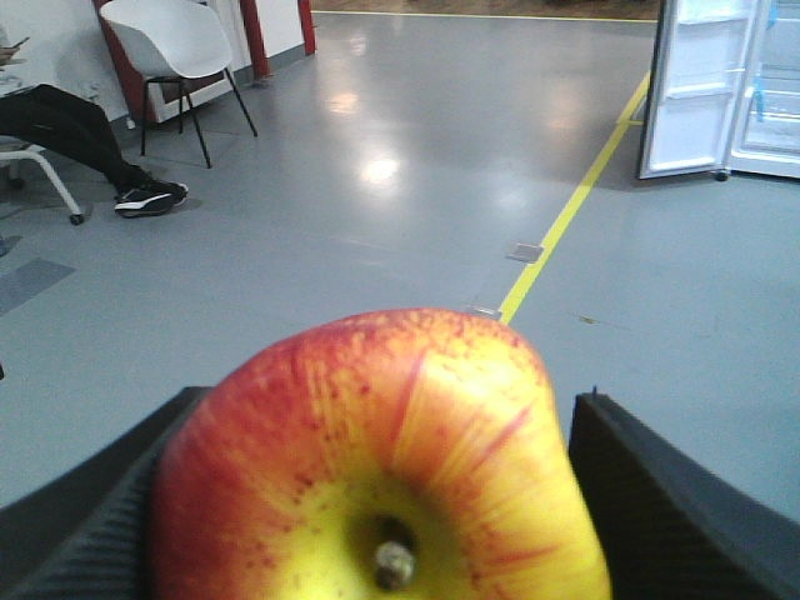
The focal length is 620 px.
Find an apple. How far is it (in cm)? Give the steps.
Position in the image: (379, 456)
Endpoints: (163, 454), (565, 454)
Span in pixels = 565 - 163 = 402 px
Physical span ≈ 6.0 cm
Distance = focal length · physical span / span in pixels = 620 · 6.0 / 402 = 9.3 cm
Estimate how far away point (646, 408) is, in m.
1.629
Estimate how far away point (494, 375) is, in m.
0.091
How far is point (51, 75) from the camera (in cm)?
325.7
